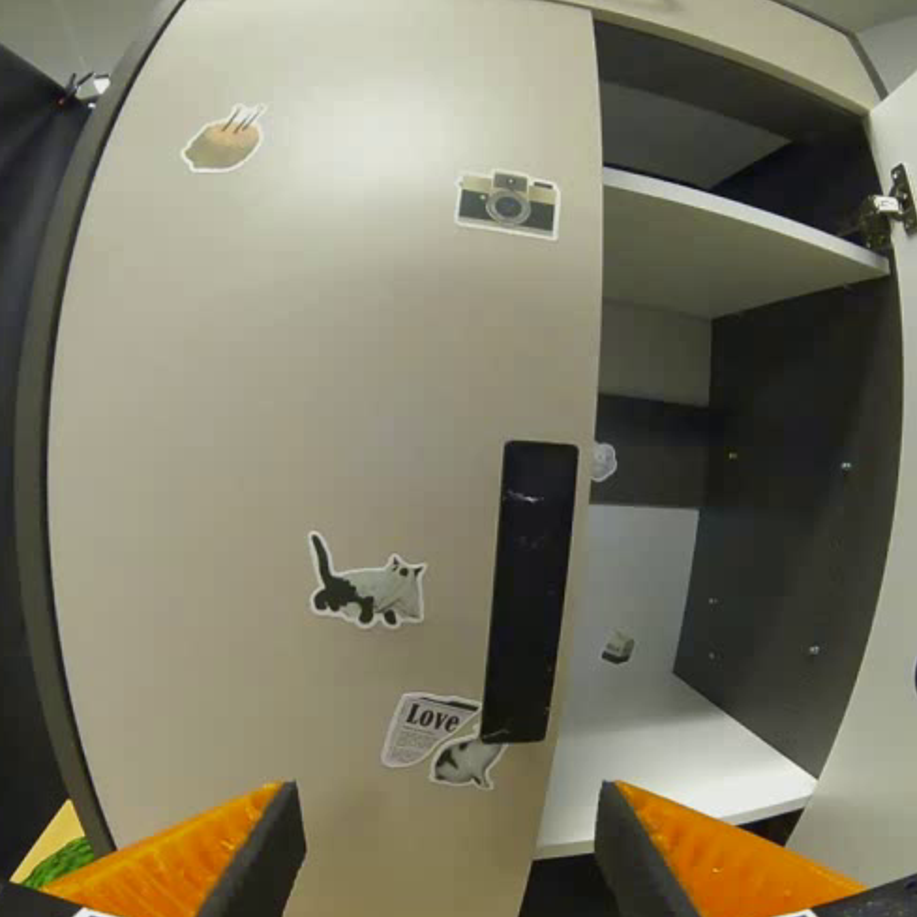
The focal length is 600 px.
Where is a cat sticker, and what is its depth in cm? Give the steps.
Pixel: (368, 582)
Endpoints: (315, 574), (423, 604)
Span in pixels = sqrt((423 - 315)^2 + (604 - 574)^2) = 112 px
True span ≈ 4.8 cm
Depth = focal length * true span / span in pixels = 600 * 4.8 / 112 = 25.7 cm
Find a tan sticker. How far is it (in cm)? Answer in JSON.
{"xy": [224, 143], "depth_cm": 20.0}
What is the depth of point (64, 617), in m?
0.228
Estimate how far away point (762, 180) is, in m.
0.388
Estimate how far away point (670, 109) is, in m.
0.330
